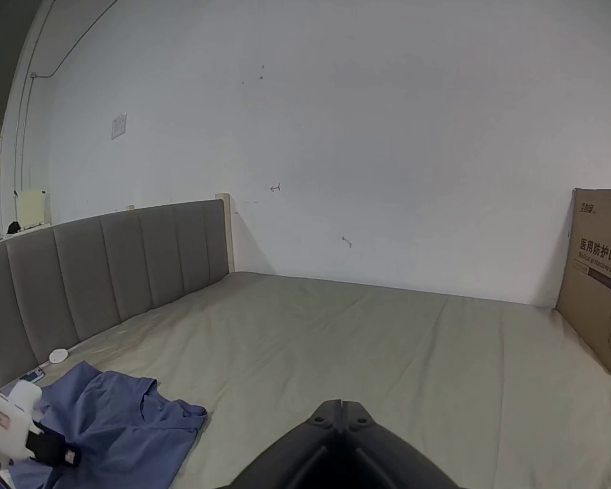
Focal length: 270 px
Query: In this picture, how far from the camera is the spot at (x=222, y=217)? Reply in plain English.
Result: The distance from the camera to the spot at (x=222, y=217) is 1270 millimetres.
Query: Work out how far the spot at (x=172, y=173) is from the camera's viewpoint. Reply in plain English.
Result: The spot at (x=172, y=173) appears at a camera distance of 1468 millimetres.
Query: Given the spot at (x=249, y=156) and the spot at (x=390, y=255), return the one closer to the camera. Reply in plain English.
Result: Of the spot at (x=249, y=156) and the spot at (x=390, y=255), nearest the camera position is the spot at (x=390, y=255).
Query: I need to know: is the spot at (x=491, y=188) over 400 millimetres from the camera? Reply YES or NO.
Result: YES
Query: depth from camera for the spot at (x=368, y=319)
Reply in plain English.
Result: The distance from the camera to the spot at (x=368, y=319) is 748 millimetres.
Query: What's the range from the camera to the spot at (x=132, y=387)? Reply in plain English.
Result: Judging by eye, the spot at (x=132, y=387) is 440 millimetres from the camera.
